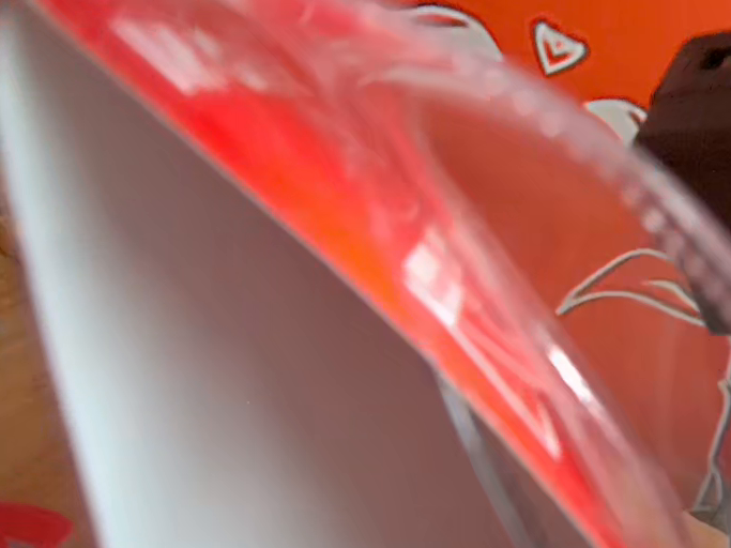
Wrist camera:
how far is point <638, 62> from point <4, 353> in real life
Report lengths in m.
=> 0.438 m
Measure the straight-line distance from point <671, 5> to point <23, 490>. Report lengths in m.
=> 0.477 m
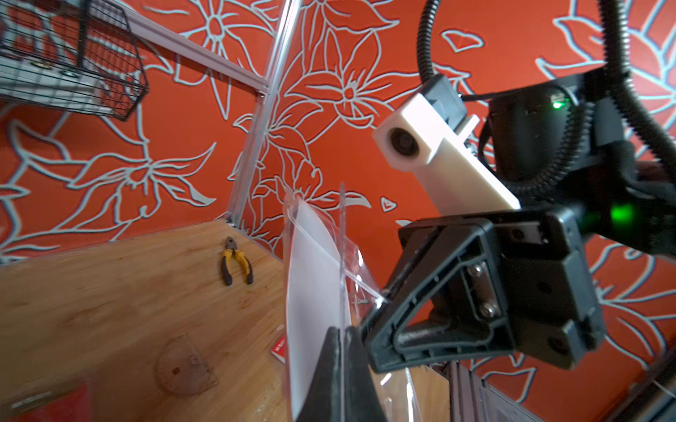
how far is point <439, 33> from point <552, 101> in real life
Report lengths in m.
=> 0.477 m
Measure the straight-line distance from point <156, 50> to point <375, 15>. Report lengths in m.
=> 0.467 m
